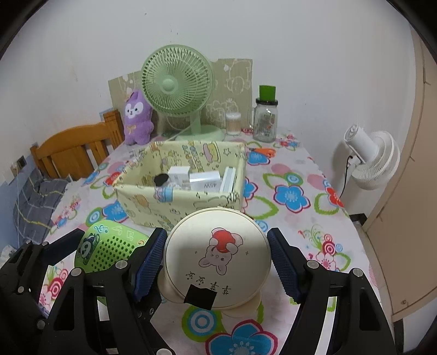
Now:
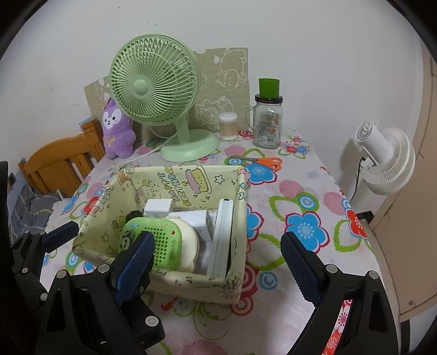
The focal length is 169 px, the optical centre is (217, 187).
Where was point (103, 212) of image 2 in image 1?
[138, 168]
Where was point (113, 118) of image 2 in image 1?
[136, 109]
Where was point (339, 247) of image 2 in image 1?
[319, 210]
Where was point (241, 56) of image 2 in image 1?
[247, 66]
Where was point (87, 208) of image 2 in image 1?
[109, 180]
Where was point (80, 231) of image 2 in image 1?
[120, 178]
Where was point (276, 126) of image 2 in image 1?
[272, 124]
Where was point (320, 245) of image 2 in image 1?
[303, 207]
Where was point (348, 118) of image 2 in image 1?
[338, 122]
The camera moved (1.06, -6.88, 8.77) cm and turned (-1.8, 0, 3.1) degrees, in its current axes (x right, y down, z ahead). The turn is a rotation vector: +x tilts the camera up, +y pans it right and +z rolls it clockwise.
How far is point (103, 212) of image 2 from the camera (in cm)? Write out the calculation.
In image 1: (138, 168)
Lens distortion: too large to triangulate
Depth by eye ≈ 19.5 cm
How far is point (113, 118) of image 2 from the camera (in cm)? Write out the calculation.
In image 1: (136, 109)
Lens distortion: too large to triangulate
Depth by eye ≈ 42.4 cm
